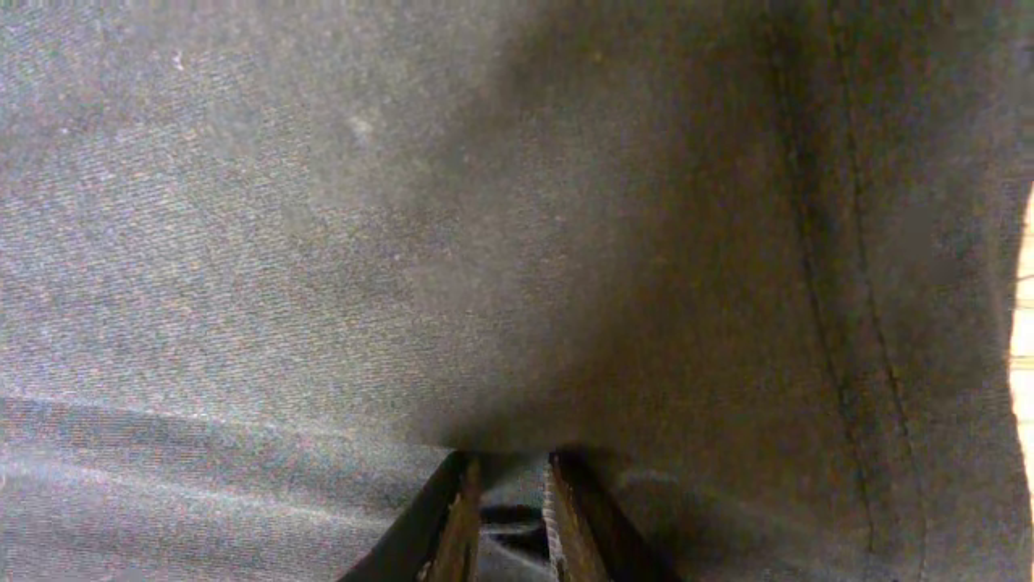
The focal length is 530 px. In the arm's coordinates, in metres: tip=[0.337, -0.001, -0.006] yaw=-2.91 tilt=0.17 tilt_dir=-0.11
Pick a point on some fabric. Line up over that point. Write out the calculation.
Fabric: at (407, 231)
Spot straight below the gripper: (511, 481)
Offset right in the image ~ -0.017 m
Offset up in the image ~ 0.045 m
Image right, in the arm's axes = (cos(yaw), sin(yaw)) = (cos(-2.91), sin(-2.91)) = (-0.973, -0.230)
Image up, in the arm's axes = (-sin(yaw), cos(yaw)) = (0.230, -0.973)
Move = offset right * image right + offset up * image up = -0.017 * (-0.973, -0.230) + 0.045 * (0.230, -0.973) = (0.027, -0.040) m
New position = tip + move = (0.337, -0.001) + (0.027, -0.040) = (0.364, -0.041) m
Length of the move = sqrt(0.027**2 + (-0.040)**2) = 0.048 m
Already lined up (within 0.02 m)? 0.048 >= 0.02, so no
